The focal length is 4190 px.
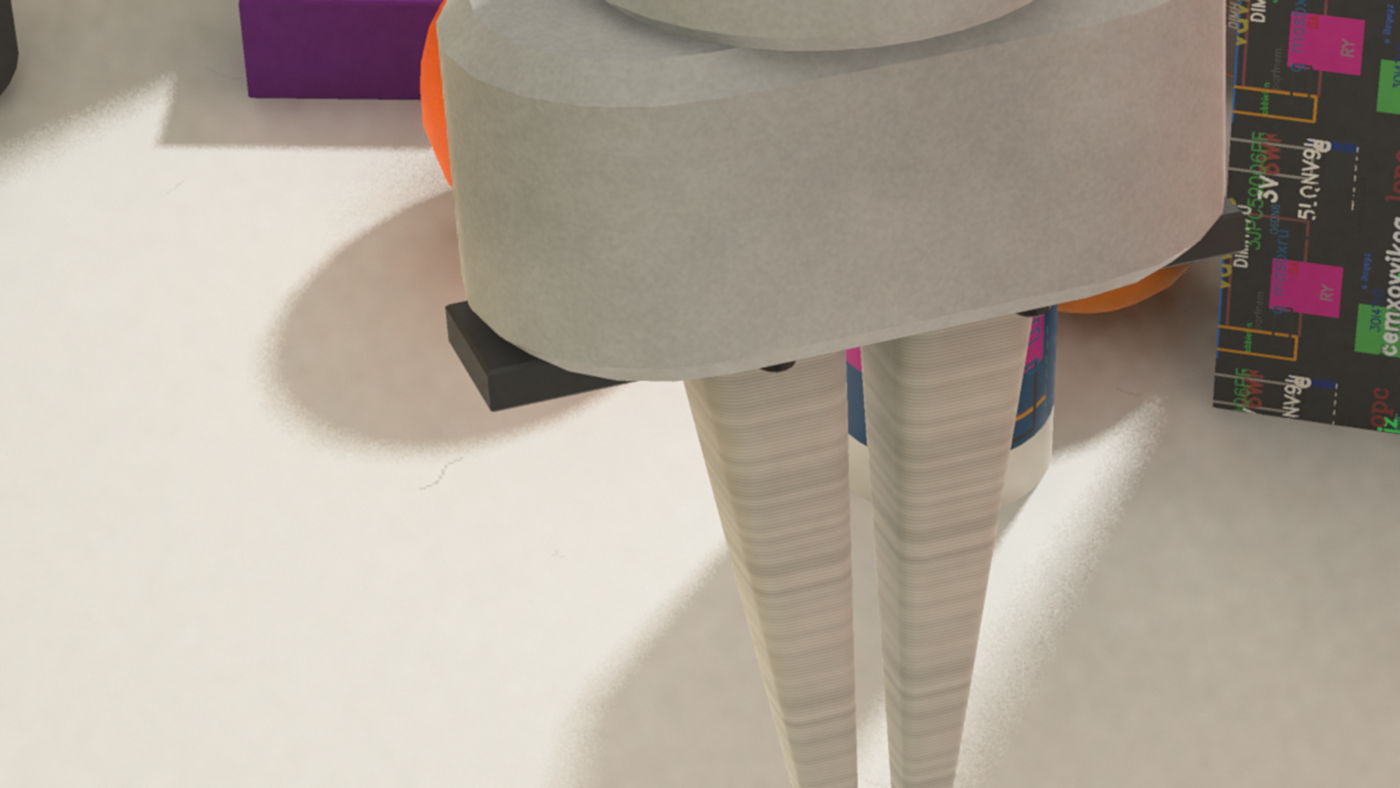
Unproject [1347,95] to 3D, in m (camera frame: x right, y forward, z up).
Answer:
(0.134, 0.869, 0.062)

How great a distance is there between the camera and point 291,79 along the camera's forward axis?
3.379ft

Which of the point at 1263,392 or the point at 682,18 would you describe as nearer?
the point at 682,18

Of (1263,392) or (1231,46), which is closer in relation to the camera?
(1263,392)

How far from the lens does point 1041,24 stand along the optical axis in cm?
50.1

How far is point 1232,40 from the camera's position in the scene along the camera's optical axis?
3.322 feet

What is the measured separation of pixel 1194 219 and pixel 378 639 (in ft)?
1.242

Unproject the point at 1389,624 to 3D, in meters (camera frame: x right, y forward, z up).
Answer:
(0.143, 0.870, -0.048)

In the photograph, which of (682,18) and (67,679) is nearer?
(682,18)

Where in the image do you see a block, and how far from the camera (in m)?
(335, 48), 1.023 m

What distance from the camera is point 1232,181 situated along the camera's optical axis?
890 millimetres

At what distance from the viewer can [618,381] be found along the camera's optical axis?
52.5cm

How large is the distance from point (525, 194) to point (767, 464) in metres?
0.057

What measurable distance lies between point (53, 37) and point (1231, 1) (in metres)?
0.296

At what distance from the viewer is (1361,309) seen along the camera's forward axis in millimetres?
901

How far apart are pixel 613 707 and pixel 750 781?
0.118 feet

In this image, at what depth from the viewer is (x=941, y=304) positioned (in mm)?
514

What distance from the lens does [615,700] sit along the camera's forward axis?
0.857 metres
